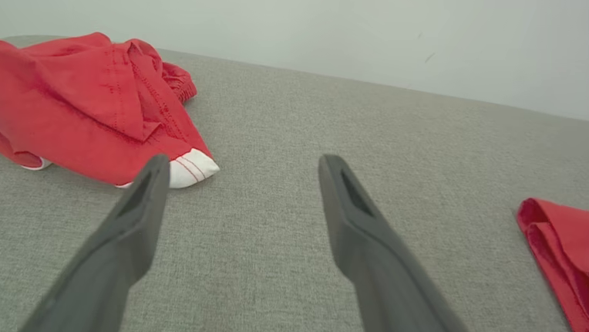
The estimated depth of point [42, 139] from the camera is twenty centimetres.
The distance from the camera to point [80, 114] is twenty-two centimetres.
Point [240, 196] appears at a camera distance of twenty-six centimetres.
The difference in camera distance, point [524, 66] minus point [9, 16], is seventeen centimetres.
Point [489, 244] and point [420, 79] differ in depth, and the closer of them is point [489, 244].
